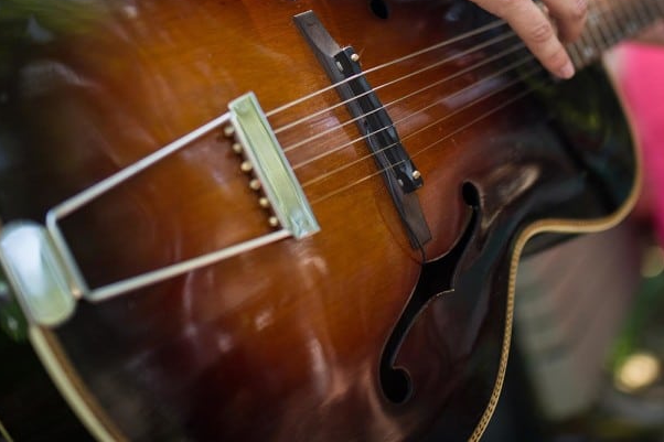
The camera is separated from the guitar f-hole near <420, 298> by 75.0 centimeters.
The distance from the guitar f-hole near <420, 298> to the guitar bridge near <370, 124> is 10.6 centimeters.
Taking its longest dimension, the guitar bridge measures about 15.1 centimeters.
